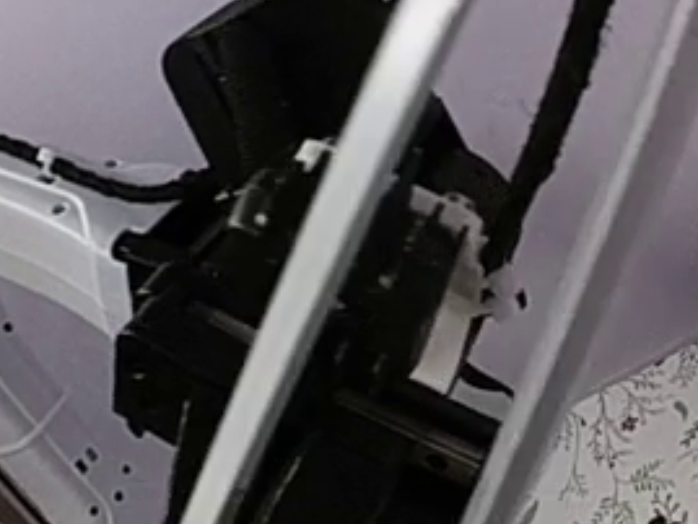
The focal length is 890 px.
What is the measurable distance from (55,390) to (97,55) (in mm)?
259

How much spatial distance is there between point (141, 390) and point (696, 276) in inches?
22.14

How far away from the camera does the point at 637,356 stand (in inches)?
27.51

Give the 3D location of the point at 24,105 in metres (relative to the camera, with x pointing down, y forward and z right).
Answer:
(-0.113, 0.640, -0.250)

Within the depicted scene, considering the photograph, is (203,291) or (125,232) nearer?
(203,291)

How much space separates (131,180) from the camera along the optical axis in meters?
0.343

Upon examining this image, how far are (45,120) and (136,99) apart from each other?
0.077 meters

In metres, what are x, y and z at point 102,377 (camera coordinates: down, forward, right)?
(0.099, 0.715, -0.204)

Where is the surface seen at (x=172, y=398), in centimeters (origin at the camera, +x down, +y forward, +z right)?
(3.2, 20.4, -4.1)

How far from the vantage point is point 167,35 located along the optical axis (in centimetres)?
61.2

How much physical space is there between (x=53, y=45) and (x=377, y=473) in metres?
0.529

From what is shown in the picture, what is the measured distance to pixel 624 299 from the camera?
2.226 feet

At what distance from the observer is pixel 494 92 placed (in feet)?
1.998

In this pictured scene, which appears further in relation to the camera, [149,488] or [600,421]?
[600,421]

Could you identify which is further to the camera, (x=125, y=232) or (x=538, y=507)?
(x=538, y=507)

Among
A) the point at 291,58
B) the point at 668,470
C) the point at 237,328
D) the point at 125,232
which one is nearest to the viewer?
the point at 237,328

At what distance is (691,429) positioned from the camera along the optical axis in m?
0.546

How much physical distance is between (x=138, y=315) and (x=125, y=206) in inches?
5.26

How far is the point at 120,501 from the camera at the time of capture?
0.502 meters

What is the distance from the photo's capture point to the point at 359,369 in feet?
0.651

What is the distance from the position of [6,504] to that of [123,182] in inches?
22.84

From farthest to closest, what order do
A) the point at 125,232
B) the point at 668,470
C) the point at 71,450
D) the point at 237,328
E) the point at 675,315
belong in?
the point at 675,315 → the point at 668,470 → the point at 71,450 → the point at 125,232 → the point at 237,328

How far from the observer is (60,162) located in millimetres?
349
